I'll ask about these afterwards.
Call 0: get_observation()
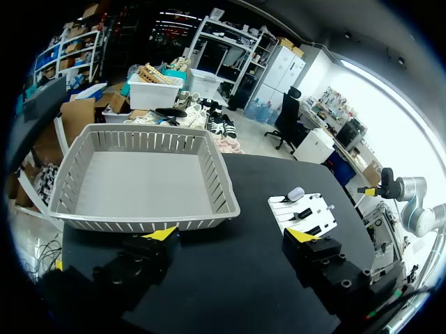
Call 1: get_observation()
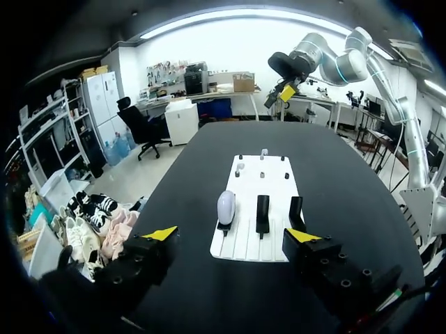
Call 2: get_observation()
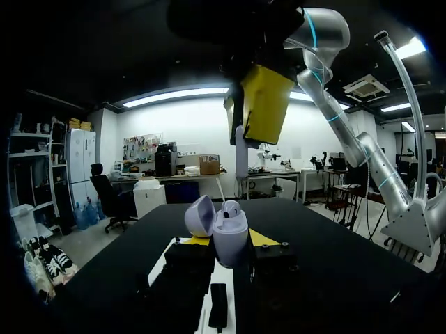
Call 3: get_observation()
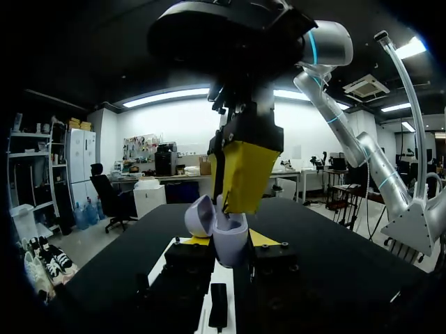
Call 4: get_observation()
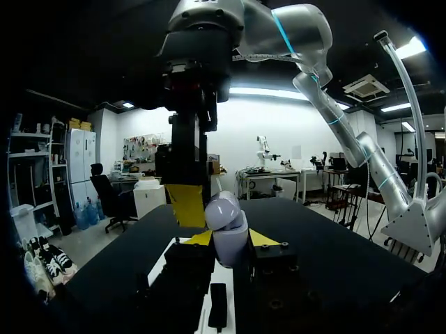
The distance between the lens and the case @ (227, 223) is 3.7 inches.
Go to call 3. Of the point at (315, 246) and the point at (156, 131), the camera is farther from the point at (156, 131).
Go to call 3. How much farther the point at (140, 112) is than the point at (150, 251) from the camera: 103.7 inches.
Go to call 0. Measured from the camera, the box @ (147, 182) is 11.2 inches away.
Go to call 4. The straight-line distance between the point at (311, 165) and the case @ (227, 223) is 136.3 inches.
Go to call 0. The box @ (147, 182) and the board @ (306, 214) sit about 16.4 inches from each other.
